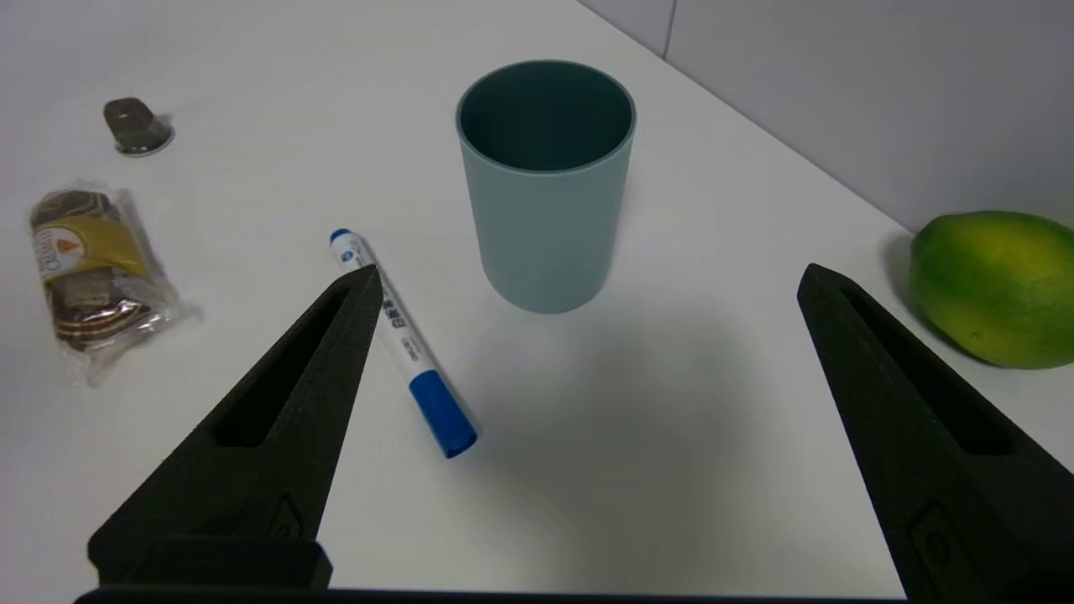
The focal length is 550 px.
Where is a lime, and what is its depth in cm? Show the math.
Position in the image: (995, 284)
Edge pixels: (991, 210), (991, 365)
Apparent span = 365 - 210 = 155 px
Actual span ≈ 7.6 cm
Distance = focal length · actual span / apparent span = 550 · 7.6 / 155 = 27.0 cm
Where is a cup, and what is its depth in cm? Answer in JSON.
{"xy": [544, 185], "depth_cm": 20.9}
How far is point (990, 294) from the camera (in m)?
0.251
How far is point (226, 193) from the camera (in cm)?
34.2
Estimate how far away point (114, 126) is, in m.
0.348
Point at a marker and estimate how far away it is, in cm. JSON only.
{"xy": [404, 345], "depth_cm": 26.6}
